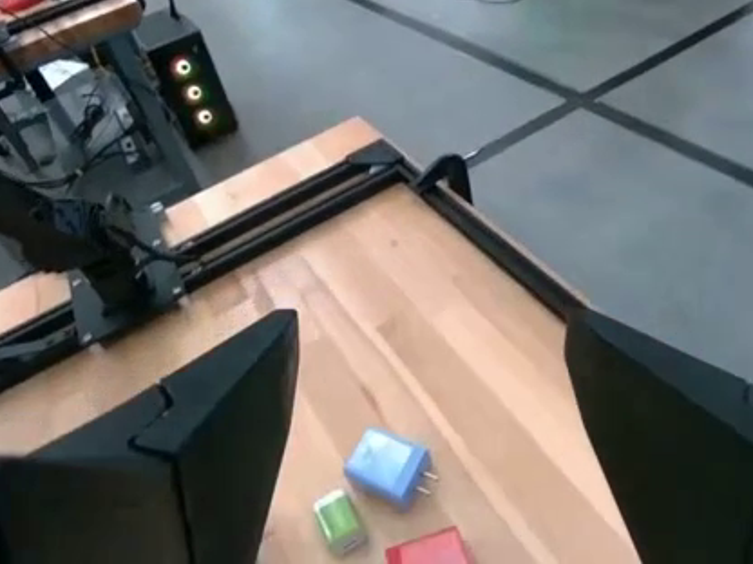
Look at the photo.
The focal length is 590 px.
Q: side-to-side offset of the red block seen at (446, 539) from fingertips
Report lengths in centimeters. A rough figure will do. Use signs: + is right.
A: 3
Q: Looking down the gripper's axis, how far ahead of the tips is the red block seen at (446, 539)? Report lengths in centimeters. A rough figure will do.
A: 22
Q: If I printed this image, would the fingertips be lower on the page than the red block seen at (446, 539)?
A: no
